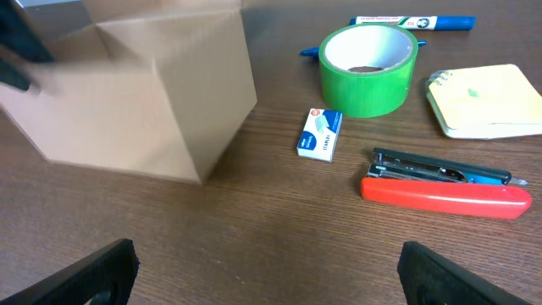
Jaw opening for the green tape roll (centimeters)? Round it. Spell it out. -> eight centimetres
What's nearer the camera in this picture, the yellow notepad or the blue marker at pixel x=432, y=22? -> the yellow notepad
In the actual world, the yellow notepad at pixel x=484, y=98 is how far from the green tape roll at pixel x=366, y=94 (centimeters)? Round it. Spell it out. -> ten centimetres
